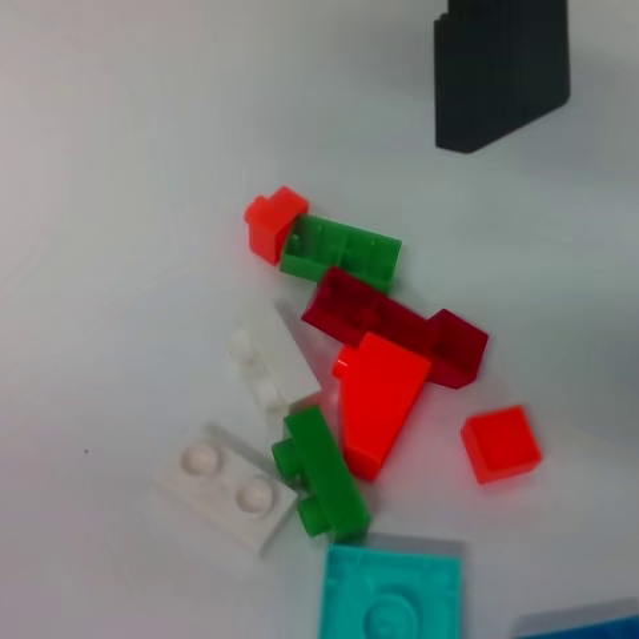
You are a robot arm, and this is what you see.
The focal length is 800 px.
Suppose the blue block at (382, 595) is to be moved into the red block at (501, 445)'s column of the photo. Is the needed shift toward the right?
Answer: yes
If a robot used the red block at (501, 445)'s position as its estimate of where the blue block at (382, 595) is, which way would that estimate be off in the image, right or left?
Answer: right
Which of the red block at (501, 445) or the blue block at (382, 595) leaves more empty space between itself and the bottom of the image?
Answer: the red block
A scanner reads this picture one horizontal line at a time, beginning with the top line. Which of the red block at (501, 445) or the blue block at (382, 595) does it reach first?
Answer: the red block
